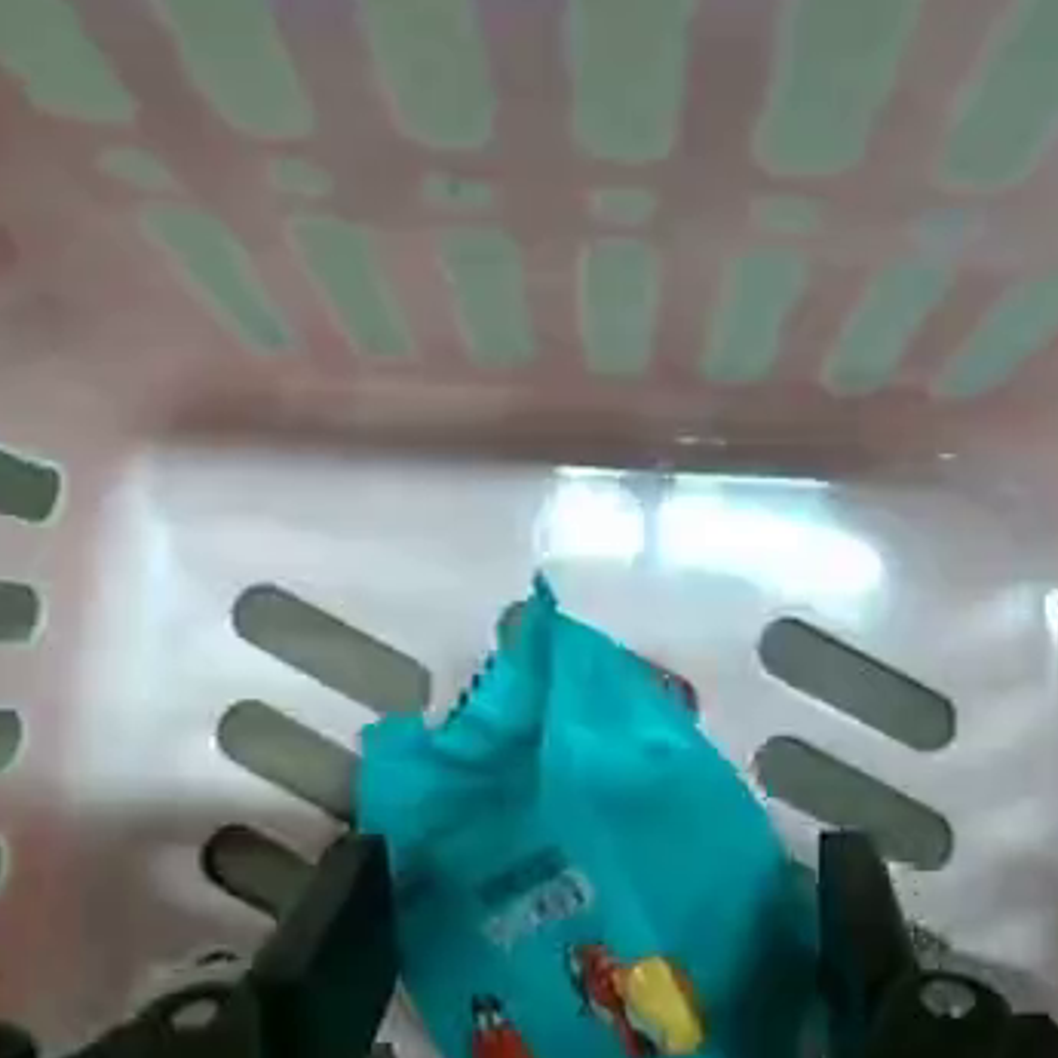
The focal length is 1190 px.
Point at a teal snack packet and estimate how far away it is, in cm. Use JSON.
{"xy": [602, 912], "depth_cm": 14.3}
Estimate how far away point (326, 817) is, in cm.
18.0
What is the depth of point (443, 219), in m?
0.130
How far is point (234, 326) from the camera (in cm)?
16.4
